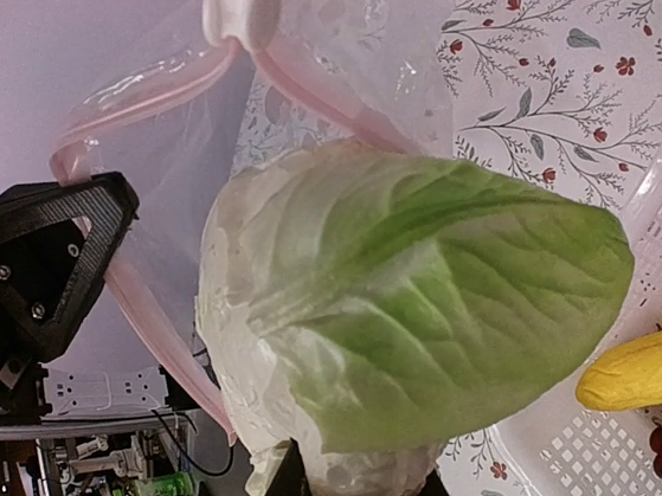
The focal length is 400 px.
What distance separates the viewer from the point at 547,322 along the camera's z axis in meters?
0.061

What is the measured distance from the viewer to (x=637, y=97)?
22.1 cm

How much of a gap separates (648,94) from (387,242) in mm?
288

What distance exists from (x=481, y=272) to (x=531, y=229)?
0.013 m

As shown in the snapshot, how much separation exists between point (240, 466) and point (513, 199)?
75.4cm

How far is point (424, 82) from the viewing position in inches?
14.97

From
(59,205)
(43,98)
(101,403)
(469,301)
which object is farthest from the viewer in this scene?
(43,98)

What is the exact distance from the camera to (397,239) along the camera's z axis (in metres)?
0.064

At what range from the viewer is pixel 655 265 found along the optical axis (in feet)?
0.705

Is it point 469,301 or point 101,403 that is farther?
point 101,403

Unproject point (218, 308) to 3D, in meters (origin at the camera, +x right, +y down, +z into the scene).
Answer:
(-0.024, 0.013, 0.084)

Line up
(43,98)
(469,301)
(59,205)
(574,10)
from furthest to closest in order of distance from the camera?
(43,98), (574,10), (59,205), (469,301)

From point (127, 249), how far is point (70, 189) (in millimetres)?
31

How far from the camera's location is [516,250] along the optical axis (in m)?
0.062

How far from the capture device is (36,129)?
1.754ft

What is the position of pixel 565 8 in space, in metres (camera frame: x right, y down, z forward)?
(0.198, -0.202, 0.259)

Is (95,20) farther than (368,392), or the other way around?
(95,20)

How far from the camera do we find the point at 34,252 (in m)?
0.134

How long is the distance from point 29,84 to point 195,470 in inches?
35.66

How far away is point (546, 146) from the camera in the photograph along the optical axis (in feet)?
0.929

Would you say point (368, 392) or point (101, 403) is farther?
point (101, 403)

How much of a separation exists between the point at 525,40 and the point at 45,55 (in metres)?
0.694

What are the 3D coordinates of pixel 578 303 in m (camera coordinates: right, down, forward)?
(0.044, 0.010, 0.062)
